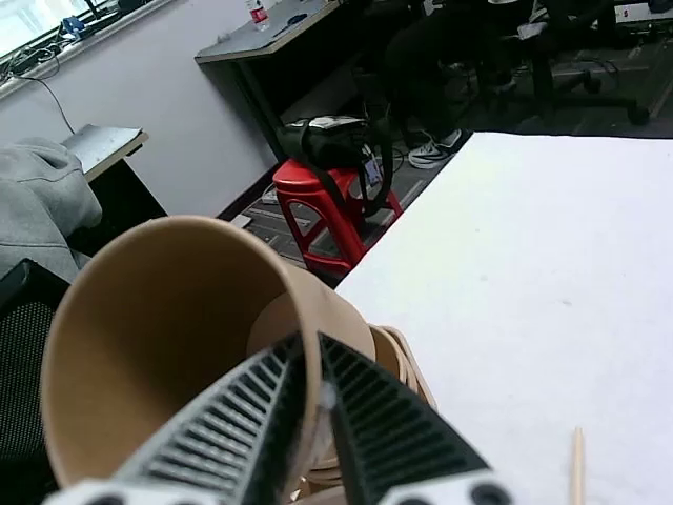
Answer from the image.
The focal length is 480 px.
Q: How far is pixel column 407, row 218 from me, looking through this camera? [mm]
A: 473
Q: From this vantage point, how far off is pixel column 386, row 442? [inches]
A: 3.7
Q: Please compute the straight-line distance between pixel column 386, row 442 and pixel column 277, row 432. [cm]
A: 2.3
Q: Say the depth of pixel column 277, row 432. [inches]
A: 3.9
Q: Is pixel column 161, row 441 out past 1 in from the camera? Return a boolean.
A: true
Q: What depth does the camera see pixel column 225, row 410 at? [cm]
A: 10.0
